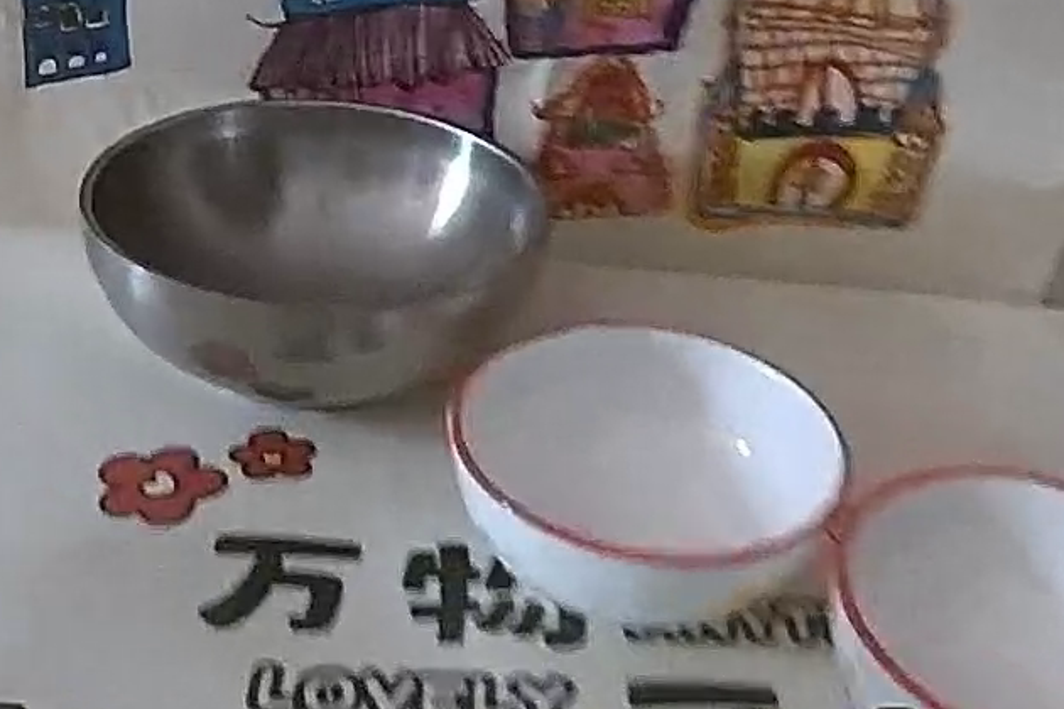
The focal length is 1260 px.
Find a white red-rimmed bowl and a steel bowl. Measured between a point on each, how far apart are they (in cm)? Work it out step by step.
White red-rimmed bowl: pixel (646, 471), depth ≈ 29.1 cm
Steel bowl: pixel (287, 252), depth ≈ 33.6 cm
Difference across the image ≈ 10.6 cm
Depth difference = 33.6 - 29.1 = 4.5 cm
Distance = √(difference across the image² + depth difference²) = √(10.6² + 4.5²) = 11.5 cm
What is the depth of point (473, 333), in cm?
29.0
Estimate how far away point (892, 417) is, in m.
0.329
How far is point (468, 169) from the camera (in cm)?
34.1
